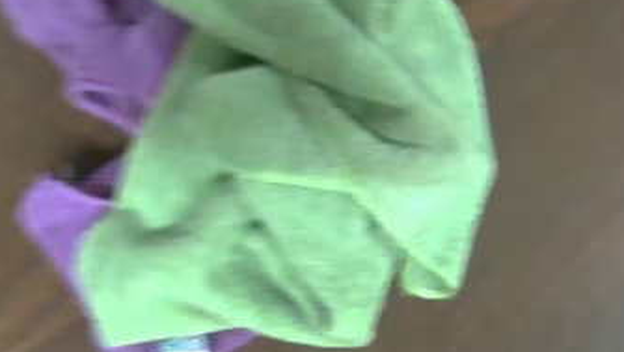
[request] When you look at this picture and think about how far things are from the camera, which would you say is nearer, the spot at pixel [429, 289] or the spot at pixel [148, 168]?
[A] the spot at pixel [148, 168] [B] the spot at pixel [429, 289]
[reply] [A]
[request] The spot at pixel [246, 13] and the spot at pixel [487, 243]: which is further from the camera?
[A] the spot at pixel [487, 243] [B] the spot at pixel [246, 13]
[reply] [A]
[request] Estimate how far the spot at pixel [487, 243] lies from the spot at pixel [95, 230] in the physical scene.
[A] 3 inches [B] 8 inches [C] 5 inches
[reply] [B]
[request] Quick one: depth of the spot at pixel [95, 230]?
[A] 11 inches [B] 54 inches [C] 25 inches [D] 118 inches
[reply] [A]
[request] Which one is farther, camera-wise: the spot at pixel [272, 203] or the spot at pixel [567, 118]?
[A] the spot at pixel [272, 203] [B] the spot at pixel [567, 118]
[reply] [B]
